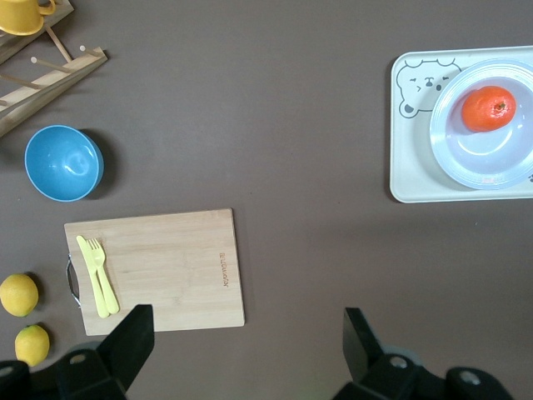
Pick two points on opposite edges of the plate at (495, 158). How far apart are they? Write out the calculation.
Physical size: about 22.4 cm
Opposite edges: (481, 62), (481, 188)
Size in the image = 188 - 62 = 126 px
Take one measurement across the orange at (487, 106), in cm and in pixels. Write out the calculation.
Physical size: about 7.4 cm
Opposite edges: (481, 88), (495, 129)
Size in the image = sqrt((495 - 481)^2 + (129 - 88)^2) = 43 px
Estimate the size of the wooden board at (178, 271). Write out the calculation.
Physical size: about 32.3 cm
Opposite edges: (78, 281), (237, 266)
Size in the image = sqrt((237 - 78)^2 + (281 - 266)^2) = 160 px
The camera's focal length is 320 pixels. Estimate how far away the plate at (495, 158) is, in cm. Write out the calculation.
Distance = focal length * physical size / size in the image = 320 * 22.4 / 126 = 56.9 cm
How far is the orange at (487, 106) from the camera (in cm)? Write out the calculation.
Distance = focal length * physical size / size in the image = 320 * 7.4 / 43 = 55.1 cm
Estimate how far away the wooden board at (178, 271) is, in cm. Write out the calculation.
Distance = focal length * physical size / size in the image = 320 * 32.3 / 160 = 64.6 cm
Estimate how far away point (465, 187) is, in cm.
60.0
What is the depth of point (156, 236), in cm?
62.2
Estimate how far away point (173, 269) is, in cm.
63.2
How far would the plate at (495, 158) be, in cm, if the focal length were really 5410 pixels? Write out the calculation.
Distance = focal length * physical size / size in the image = 5410 * 22.4 / 126 = 961.8 cm
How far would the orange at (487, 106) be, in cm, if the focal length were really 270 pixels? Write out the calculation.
Distance = focal length * physical size / size in the image = 270 * 7.4 / 43 = 46.5 cm
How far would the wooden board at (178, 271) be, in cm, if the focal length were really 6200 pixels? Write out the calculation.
Distance = focal length * physical size / size in the image = 6200 * 32.3 / 160 = 1251.6 cm
